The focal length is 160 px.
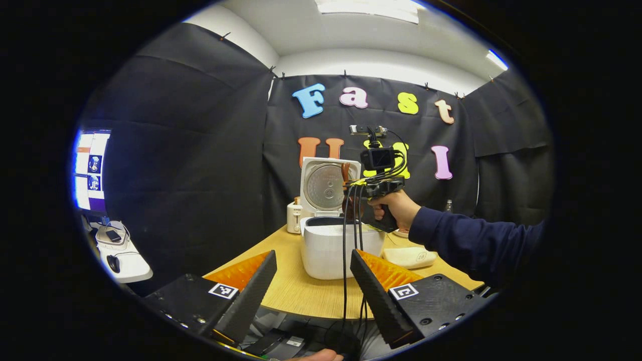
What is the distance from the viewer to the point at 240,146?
2.834 ft

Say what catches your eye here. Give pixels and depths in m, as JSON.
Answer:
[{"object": "open white rice cooker", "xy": [337, 245], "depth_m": 0.339}, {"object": "wooden desk", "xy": [301, 291], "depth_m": 0.309}]

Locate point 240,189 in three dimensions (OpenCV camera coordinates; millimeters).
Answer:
(-484, 43, 878)

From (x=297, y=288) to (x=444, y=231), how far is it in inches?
14.41

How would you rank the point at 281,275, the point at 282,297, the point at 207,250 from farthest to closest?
1. the point at 207,250
2. the point at 281,275
3. the point at 282,297

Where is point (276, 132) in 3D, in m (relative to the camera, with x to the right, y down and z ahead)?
(-0.311, -0.408, 1.047)

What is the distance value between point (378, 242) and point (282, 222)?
82.3cm

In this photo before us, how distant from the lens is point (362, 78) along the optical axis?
3.329 feet

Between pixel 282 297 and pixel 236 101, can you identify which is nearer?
pixel 282 297

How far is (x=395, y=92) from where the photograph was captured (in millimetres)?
991

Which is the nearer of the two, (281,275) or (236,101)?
(281,275)

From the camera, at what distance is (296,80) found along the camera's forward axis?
1058 mm

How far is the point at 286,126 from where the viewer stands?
1.060 metres

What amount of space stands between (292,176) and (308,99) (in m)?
0.681

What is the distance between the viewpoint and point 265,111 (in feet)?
3.323

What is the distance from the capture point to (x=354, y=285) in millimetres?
334

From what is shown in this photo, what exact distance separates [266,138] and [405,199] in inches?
39.53

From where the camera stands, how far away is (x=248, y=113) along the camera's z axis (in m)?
0.880
